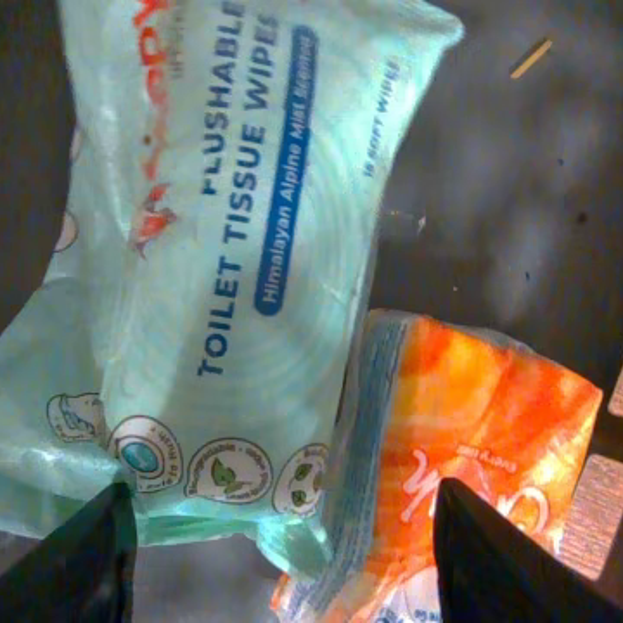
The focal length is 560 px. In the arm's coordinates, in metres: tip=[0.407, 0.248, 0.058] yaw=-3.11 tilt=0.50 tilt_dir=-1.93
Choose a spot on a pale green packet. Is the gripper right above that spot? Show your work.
Pale green packet: pixel (277, 85)
Where the gripper would land: (252, 456)
Error right in the image ≈ -0.004 m
Error up in the image ≈ 0.065 m
Image right, in the arm's axes = (cos(yaw), sin(yaw)) = (cos(-3.11), sin(-3.11)) = (-1.000, -0.032)
Image up, in the arm's axes = (-sin(yaw), cos(yaw)) = (0.032, -1.000)
Move = error right × image right + error up × image up = -0.004 × (-1.000, -0.032) + 0.065 × (0.032, -1.000) = (0.006, -0.065) m
Goal = tip + move = (0.407, 0.248) + (0.006, -0.065) = (0.413, 0.183) m
Distance to move = √(0.006² + (-0.065)²) = 0.065 m
Lined up (within 0.02 m)? 0.065 ≥ 0.02, so no
